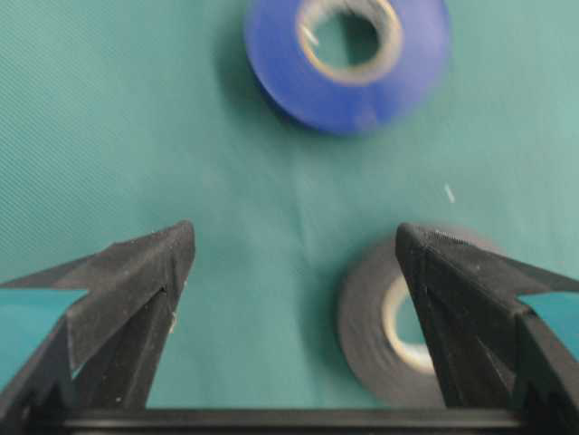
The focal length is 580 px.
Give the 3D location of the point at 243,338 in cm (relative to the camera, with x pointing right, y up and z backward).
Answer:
(-1.4, -4.8, -21.9)

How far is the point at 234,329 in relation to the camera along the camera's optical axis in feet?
0.718

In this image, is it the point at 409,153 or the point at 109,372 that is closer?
the point at 109,372

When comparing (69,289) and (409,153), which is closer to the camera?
(69,289)

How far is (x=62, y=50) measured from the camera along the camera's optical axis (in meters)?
0.219

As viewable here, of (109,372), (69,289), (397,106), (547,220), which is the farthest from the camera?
(547,220)

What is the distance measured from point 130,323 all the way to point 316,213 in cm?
10.3

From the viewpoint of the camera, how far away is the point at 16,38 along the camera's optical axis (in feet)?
0.715

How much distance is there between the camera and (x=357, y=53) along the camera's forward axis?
0.229 metres

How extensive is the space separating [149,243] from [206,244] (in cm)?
8.1

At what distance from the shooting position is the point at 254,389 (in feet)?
0.718

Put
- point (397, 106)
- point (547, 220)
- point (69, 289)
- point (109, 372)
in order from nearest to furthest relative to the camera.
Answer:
point (69, 289)
point (109, 372)
point (397, 106)
point (547, 220)

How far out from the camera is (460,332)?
0.134m

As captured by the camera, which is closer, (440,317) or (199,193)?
(440,317)

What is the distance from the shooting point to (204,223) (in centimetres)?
22.0

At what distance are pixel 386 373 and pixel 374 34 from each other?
0.429 feet

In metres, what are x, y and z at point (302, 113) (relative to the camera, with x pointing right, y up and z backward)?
(0.008, 0.036, -0.207)

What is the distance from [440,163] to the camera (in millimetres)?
229

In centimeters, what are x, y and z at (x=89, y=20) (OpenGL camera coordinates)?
(-7.3, 7.4, -22.1)

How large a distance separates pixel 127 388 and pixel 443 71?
0.173 m

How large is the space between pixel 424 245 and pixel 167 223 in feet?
0.362

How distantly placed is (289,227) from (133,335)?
98 millimetres

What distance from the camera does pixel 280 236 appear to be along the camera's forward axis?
22.2cm
